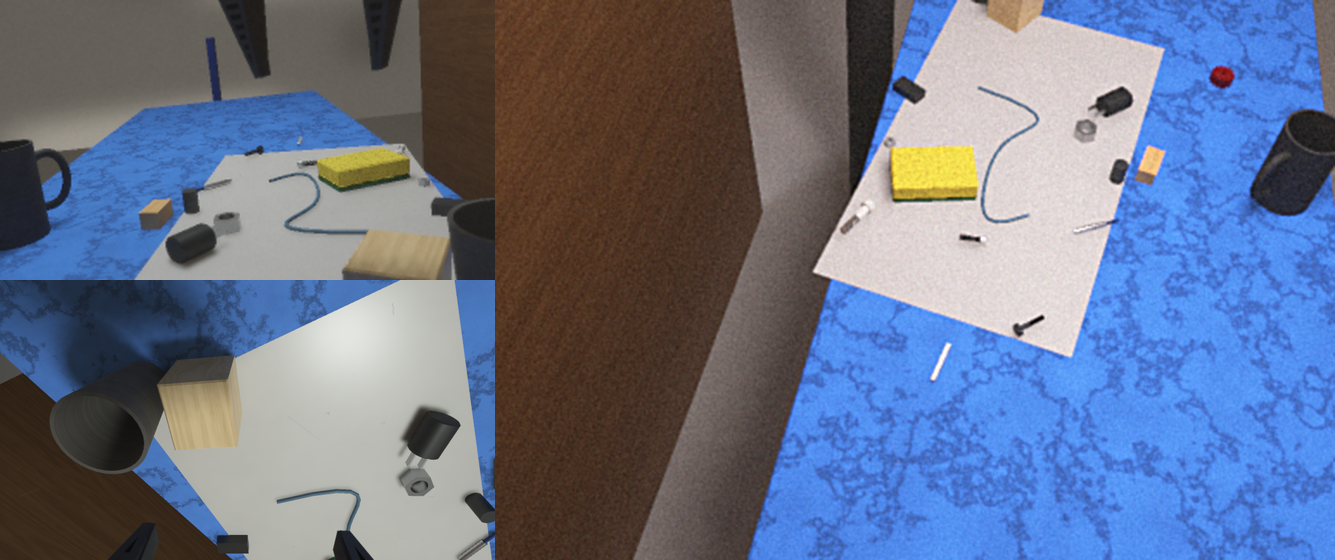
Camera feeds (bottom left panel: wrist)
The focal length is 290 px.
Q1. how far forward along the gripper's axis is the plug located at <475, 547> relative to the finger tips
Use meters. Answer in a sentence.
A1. Looking down the gripper's axis, the fingertips are behind the plug located at <475, 547> by 0.167 m.

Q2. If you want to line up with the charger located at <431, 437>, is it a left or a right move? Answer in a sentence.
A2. From the hand's current position, the charger located at <431, 437> is to the right.

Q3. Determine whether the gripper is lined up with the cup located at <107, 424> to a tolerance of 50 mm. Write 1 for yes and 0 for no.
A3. 0

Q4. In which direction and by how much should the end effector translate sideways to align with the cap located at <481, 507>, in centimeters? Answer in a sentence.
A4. To line the gripper up with the cap located at <481, 507>, it needs to move 23.9 cm to the right.

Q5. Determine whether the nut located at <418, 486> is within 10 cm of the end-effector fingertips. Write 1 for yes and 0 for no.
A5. 0

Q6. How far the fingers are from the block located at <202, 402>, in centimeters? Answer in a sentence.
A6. The gap from the gripper tips to the block located at <202, 402> is around 11.5 cm.

